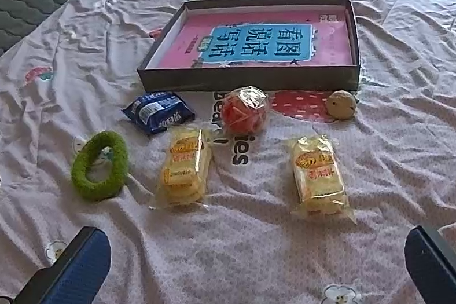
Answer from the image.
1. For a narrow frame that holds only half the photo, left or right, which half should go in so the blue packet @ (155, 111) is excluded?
Right
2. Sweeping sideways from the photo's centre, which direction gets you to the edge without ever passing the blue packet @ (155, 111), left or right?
Right
